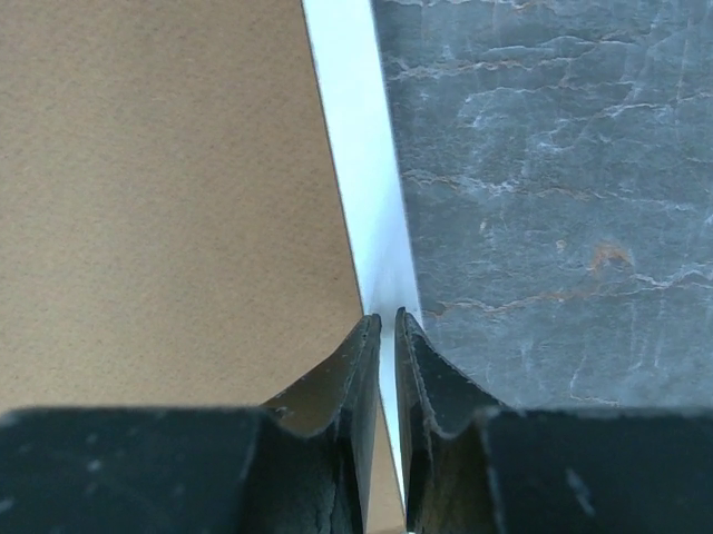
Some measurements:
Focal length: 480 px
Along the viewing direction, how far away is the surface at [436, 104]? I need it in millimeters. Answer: 162mm.
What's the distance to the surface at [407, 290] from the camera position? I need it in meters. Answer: 0.166m.
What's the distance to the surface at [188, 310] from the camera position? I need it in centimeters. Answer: 16.9cm.
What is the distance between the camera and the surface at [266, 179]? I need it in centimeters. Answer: 15.3cm.
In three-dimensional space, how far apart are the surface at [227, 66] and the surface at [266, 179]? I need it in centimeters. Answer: 3.4cm.
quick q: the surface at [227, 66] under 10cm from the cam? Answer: No.
